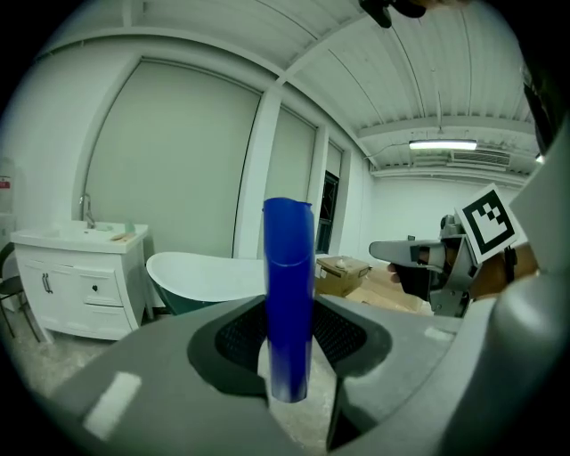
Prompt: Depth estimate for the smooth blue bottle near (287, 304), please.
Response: Roughly 8.6 cm.

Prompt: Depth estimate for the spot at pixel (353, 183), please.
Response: Roughly 235.3 cm.

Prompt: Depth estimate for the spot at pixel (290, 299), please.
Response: Roughly 8.6 cm.

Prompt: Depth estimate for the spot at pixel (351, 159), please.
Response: Roughly 223.9 cm.

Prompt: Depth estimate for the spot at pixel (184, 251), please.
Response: Roughly 108.7 cm.

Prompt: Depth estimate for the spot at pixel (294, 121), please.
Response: Roughly 159.7 cm.

